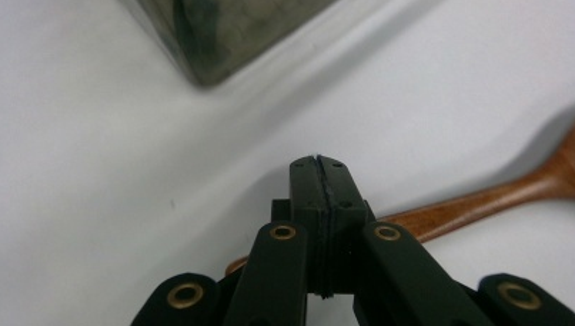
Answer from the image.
Which is farther away in this picture, point <157, 233> or point <140, 32>?
point <140, 32>
Please report the distance between the lens and point <220, 243>. (Unit: mm)
111 millimetres
How far off is point <32, 255> from whoever took this picture? (Unit: mm)
114 millimetres
Distance of point <495, 116> from the lens? (Unit: mm)
119 millimetres
Is point <354, 263> nearer the camera than point <36, 212>, or is it the reverse?
point <354, 263>
how far between point <220, 243> and point <36, 212>
(Unit: mm)
74 millimetres
Please determine how far apart point <32, 255> and point <354, 263> are. (Unit: mm)
119 millimetres
